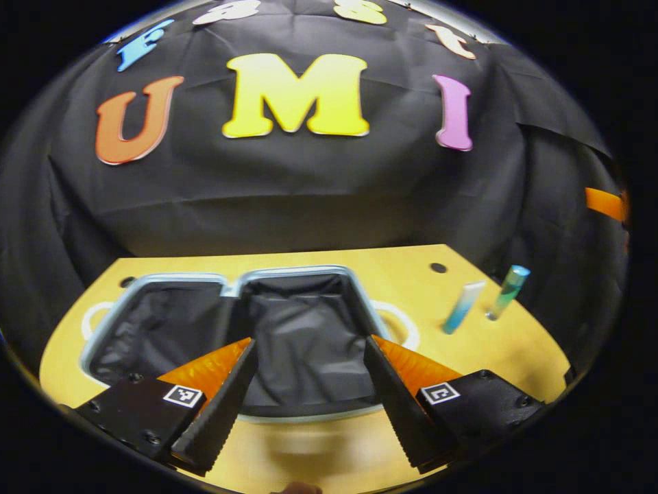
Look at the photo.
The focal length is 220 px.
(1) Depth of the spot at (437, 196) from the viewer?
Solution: approximately 54 centimetres
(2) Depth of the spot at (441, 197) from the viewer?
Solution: approximately 54 centimetres
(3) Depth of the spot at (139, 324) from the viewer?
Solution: approximately 22 centimetres
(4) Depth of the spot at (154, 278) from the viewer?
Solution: approximately 30 centimetres
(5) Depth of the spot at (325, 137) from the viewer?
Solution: approximately 43 centimetres
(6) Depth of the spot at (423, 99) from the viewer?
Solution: approximately 41 centimetres
